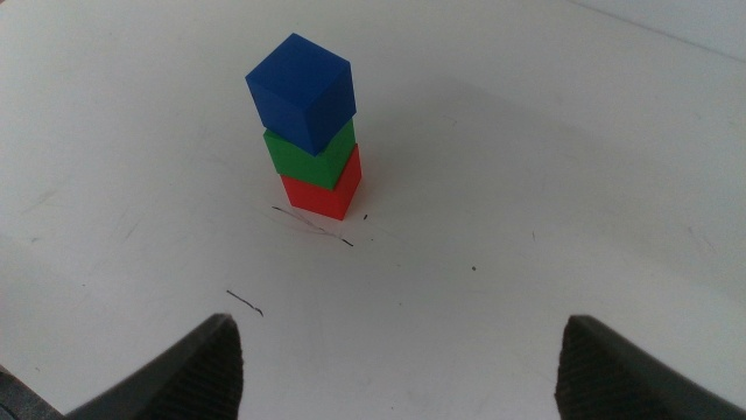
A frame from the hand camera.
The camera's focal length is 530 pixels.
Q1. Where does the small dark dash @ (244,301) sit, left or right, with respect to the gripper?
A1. Left.

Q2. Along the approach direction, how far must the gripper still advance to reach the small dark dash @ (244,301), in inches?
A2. 11.0 in.

